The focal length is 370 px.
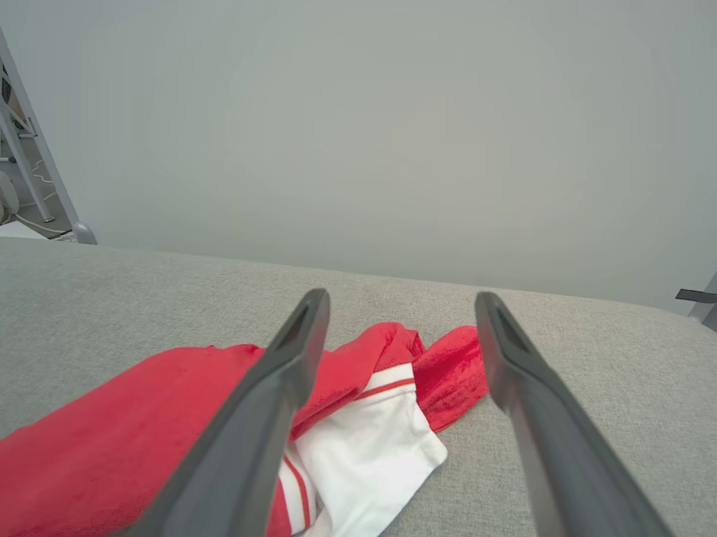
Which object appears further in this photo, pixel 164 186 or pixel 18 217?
pixel 18 217

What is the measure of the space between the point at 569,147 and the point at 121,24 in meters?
0.629

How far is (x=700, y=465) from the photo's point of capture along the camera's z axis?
0.230 meters

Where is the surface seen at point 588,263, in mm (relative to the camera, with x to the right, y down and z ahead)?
(340, -7, 514)

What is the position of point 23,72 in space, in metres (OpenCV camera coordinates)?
(-0.541, -0.317, 0.606)

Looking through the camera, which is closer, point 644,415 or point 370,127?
point 644,415

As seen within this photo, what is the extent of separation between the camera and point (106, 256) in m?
0.440

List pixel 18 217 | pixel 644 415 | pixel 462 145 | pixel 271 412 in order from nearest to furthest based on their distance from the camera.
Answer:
pixel 271 412, pixel 644 415, pixel 462 145, pixel 18 217

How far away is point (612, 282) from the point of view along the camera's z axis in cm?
51.9

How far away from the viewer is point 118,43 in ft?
1.755

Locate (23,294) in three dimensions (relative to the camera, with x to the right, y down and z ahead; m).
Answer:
(-0.325, 0.026, 0.372)

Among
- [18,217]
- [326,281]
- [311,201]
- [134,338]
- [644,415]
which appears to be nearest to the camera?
[644,415]

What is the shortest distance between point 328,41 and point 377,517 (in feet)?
1.624

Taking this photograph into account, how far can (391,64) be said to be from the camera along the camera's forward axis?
449 millimetres

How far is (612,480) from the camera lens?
0.054m

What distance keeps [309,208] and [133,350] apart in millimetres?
344

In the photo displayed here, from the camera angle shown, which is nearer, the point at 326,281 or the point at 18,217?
the point at 326,281

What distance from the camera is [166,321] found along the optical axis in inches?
13.26

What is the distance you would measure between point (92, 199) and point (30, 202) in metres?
0.944

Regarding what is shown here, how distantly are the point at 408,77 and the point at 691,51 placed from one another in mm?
314

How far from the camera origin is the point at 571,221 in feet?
1.603

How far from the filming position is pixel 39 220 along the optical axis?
1259mm

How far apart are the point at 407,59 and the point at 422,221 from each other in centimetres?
21.7
